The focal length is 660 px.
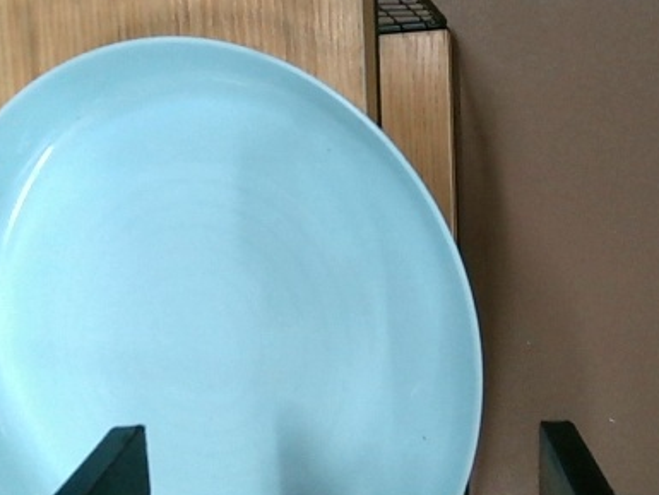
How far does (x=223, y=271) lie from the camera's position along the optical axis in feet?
0.672

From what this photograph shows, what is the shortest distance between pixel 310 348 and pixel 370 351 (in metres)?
0.019

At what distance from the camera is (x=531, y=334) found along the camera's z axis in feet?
1.139

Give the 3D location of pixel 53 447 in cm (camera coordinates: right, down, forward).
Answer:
(-9.1, 6.6, 23.5)

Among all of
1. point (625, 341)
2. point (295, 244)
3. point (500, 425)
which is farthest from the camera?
point (500, 425)

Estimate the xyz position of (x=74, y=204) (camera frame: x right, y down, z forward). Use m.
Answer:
(-0.081, -0.014, 0.218)

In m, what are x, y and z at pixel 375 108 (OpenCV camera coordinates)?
(0.014, -0.042, 0.196)

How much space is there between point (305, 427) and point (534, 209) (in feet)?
0.620

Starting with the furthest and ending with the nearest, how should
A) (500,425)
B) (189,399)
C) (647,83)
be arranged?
(500,425), (647,83), (189,399)

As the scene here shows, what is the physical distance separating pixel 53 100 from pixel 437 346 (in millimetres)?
133

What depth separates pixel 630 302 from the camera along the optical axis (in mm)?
327

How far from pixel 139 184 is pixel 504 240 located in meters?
0.202

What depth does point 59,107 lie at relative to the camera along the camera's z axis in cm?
20.3

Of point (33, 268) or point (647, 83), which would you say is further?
point (647, 83)

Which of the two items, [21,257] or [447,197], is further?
[447,197]

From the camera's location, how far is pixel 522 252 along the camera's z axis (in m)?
0.342

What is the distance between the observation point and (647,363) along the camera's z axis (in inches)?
12.95

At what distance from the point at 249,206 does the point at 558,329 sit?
211 millimetres

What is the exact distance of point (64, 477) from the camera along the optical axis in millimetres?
235

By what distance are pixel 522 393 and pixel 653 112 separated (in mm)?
161

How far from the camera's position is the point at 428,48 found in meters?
0.320

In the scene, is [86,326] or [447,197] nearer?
[86,326]

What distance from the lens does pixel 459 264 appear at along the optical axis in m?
0.165
